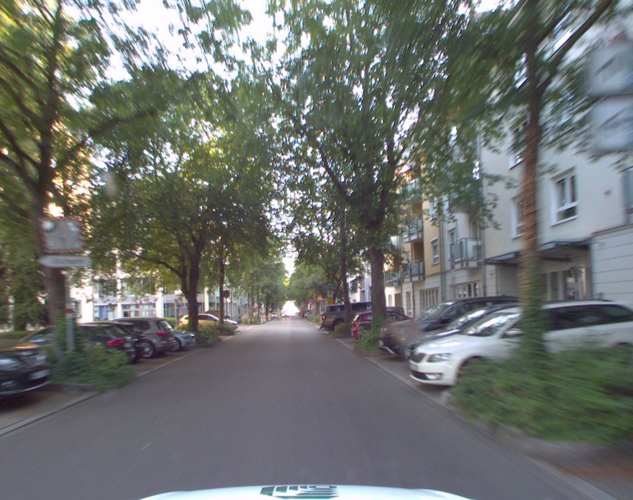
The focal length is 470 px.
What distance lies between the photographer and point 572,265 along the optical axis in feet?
58.8

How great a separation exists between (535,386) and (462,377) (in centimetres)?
198

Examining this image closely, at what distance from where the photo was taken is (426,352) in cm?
870

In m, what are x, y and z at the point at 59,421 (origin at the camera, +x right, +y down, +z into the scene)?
(-4.03, 2.64, 6.84)

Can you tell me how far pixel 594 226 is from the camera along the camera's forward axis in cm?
1458

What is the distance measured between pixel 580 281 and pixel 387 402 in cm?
1711

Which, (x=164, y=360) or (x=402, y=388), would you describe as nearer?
(x=402, y=388)

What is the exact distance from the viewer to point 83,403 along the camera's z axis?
27.3ft

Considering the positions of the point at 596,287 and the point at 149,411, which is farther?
the point at 596,287

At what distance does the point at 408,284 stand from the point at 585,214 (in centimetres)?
2206

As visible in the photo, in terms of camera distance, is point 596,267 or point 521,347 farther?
point 596,267

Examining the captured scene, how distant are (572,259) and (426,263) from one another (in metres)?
14.2

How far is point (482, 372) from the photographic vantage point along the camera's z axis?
681cm

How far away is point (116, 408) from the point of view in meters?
7.66

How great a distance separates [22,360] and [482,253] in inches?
758

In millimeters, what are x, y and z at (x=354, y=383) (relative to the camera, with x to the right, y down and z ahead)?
(785, 2808, 9689)

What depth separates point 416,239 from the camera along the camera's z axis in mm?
33476

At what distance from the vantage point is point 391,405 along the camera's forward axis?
294 inches

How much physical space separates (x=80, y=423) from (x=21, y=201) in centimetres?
629

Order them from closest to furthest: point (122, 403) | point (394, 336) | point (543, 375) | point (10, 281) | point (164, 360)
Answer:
point (543, 375), point (122, 403), point (394, 336), point (164, 360), point (10, 281)

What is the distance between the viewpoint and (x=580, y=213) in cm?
1526

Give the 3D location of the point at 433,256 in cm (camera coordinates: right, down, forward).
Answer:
(740, 56, 3071)

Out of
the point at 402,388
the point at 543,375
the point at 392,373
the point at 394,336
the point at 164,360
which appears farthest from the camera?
the point at 164,360
